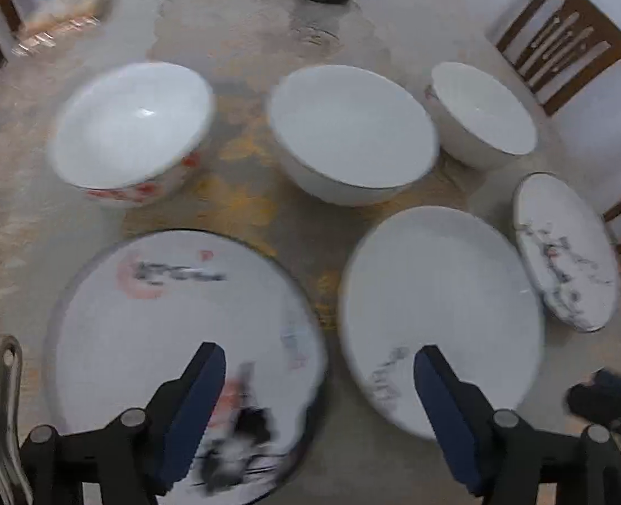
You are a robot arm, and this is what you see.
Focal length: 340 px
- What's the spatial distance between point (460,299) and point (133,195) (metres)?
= 0.258
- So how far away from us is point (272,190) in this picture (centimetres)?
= 27.3
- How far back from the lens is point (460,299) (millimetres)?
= 261
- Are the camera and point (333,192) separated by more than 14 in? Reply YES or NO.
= NO
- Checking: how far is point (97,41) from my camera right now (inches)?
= 12.7
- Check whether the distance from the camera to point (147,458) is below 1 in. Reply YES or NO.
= NO
